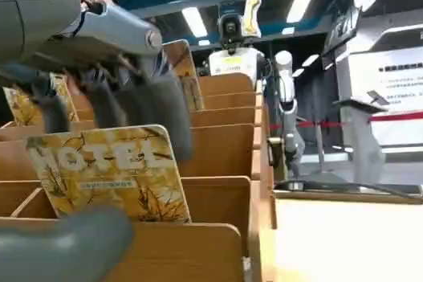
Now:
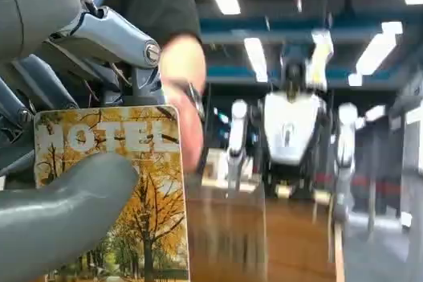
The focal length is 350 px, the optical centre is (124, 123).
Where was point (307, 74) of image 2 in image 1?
[242, 28]
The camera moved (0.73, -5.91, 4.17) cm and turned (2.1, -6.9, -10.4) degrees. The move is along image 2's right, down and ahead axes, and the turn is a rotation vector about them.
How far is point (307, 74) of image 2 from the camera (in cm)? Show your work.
Same point in image 1: (242, 28)
Lens distortion: small
Corrected for the turn = (242, 28) rotated by (-2.1, 6.9, 10.4) degrees = (305, 65)
Shift in y = 65 − 74 = -9 px, too small to triangulate
Estimated depth ≈ 178.2 cm
